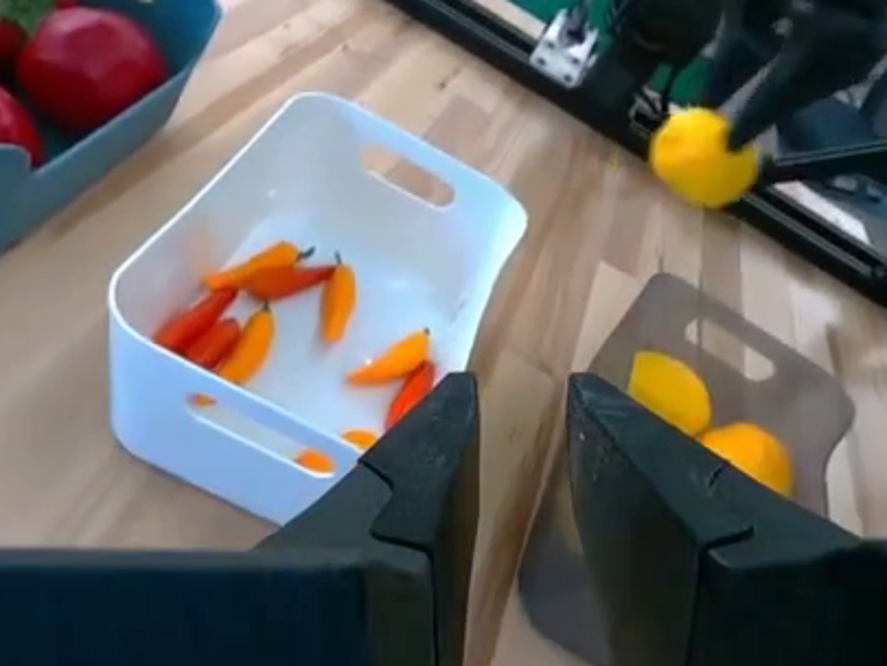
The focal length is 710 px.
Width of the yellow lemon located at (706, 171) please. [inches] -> 1.6 inches
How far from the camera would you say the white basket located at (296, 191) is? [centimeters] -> 40.4 centimeters
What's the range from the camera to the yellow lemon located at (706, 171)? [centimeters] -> 39.7 centimeters
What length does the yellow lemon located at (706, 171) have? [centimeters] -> 6.0 centimeters
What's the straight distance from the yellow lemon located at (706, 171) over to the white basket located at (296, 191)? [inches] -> 9.1 inches
